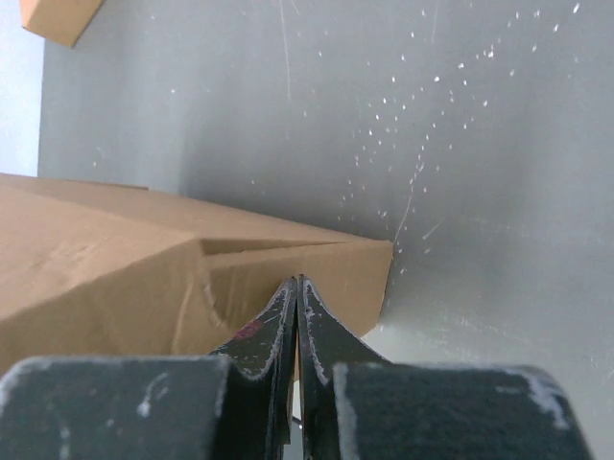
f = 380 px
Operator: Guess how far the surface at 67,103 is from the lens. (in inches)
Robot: around 23.3 inches
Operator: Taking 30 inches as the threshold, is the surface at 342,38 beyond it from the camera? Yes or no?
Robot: no
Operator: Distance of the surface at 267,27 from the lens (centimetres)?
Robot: around 33.1 centimetres
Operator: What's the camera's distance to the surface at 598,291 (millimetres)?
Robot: around 193 millimetres
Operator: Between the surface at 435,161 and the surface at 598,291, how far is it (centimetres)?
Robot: around 11.5 centimetres
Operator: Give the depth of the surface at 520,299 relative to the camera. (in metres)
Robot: around 0.215 metres
